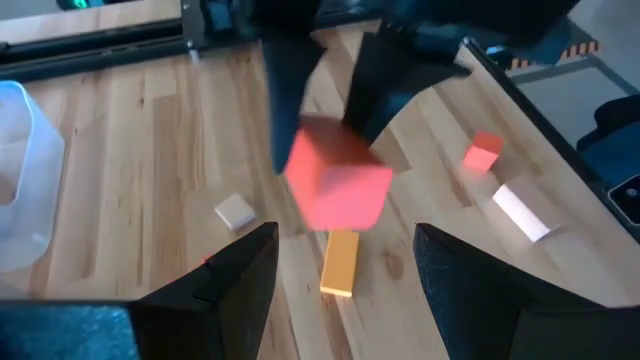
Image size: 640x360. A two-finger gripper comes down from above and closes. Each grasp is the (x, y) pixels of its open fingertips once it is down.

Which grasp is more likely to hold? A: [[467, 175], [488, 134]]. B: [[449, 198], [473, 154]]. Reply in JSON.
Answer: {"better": "A", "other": "finger_hits_object"}

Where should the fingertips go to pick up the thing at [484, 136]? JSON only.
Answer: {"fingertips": [[458, 145], [501, 163]]}

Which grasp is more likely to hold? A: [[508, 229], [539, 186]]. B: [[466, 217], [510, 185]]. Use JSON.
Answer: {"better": "A", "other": "finger_hits_object"}

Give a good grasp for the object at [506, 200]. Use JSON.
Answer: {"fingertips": [[494, 220], [554, 197]]}

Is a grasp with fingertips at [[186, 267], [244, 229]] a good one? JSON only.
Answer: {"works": false, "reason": "slips"}

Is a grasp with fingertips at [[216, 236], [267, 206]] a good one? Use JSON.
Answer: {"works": true}

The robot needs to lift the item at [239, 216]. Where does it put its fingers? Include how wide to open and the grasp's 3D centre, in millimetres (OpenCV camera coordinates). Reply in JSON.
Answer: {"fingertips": [[216, 229], [254, 200]], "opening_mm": 50, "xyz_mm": [-92, 33, 345]}

